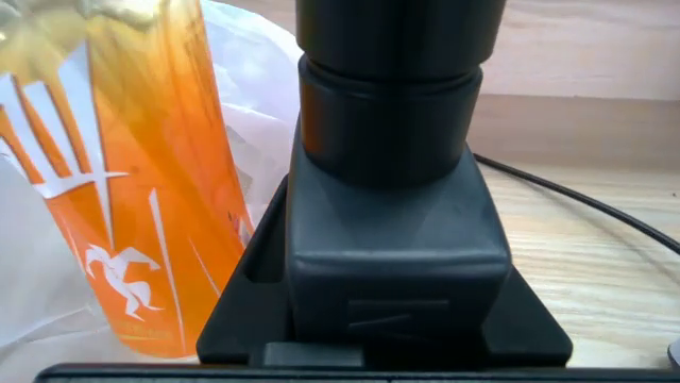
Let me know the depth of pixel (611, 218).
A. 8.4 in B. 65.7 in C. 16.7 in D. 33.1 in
A. 8.4 in

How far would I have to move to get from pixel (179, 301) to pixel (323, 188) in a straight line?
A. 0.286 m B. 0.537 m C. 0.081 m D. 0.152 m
C. 0.081 m

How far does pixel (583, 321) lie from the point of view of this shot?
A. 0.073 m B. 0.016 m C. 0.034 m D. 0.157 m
D. 0.157 m

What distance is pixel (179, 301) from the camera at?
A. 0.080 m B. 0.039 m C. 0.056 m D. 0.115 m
D. 0.115 m

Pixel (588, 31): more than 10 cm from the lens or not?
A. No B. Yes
B. Yes

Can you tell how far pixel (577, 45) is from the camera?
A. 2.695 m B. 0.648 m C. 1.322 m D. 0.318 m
D. 0.318 m

